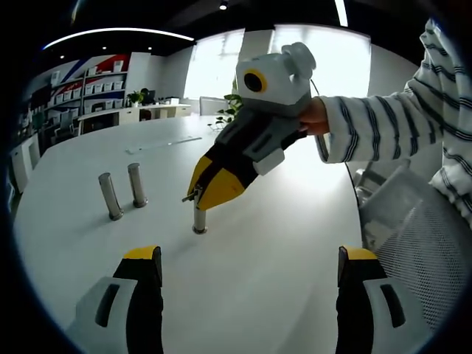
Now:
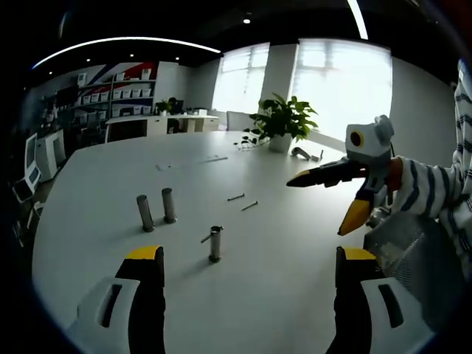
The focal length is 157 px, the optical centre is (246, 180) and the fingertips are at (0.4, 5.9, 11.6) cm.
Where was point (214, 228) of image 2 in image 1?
[189, 198]
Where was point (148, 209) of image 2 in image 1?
[112, 190]
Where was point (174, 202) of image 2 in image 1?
[142, 180]
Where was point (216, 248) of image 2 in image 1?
[200, 220]
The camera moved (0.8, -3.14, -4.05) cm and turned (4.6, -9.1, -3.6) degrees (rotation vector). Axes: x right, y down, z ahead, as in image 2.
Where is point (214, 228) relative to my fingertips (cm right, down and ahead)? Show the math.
Match in image 1: (189, 198)
Lens distortion: too large to triangulate
Estimated depth ≈ 18.8 cm
Right of the camera ≈ -4.0 cm
Down from the camera ≈ 6.0 cm
From the fingertips = (right, down, depth) − fingertips = (-4.0, 6.0, 18.8) − (0.4, 5.9, 11.6) = (-4.4, 0.1, 7.2) cm
Between the fingers? no
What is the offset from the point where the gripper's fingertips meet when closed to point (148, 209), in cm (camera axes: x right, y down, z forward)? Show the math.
Match in image 1: (112, 190)
Lens distortion: too large to triangulate
Estimated depth ≈ 21.7 cm
Right of the camera ≈ -16.1 cm
Down from the camera ≈ 4.7 cm
From the fingertips = (right, down, depth) − fingertips = (-16.1, 4.7, 21.7) − (0.4, 5.9, 11.6) = (-16.5, -1.2, 10.1) cm
Between the fingers? no
